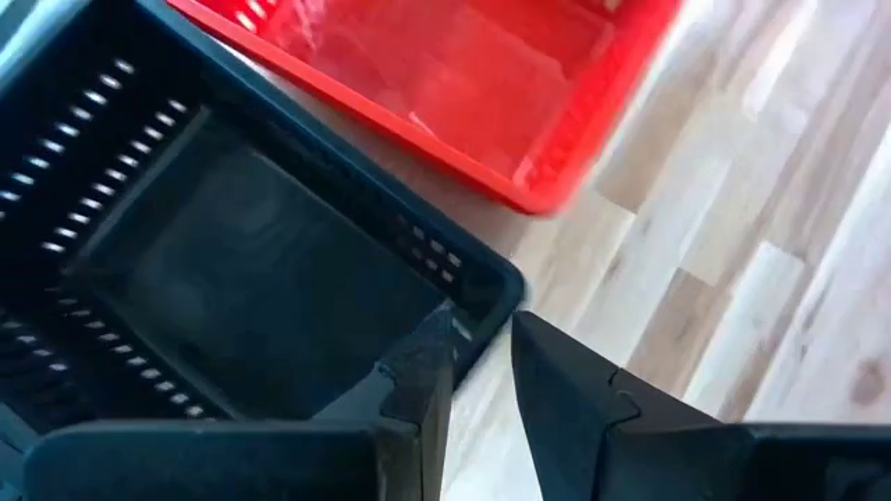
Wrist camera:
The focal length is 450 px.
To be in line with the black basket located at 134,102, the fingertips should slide 122 millimetres left.
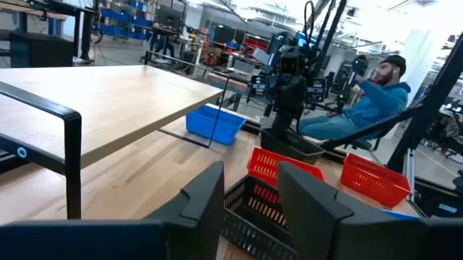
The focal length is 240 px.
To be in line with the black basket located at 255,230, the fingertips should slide 16 millimetres right.
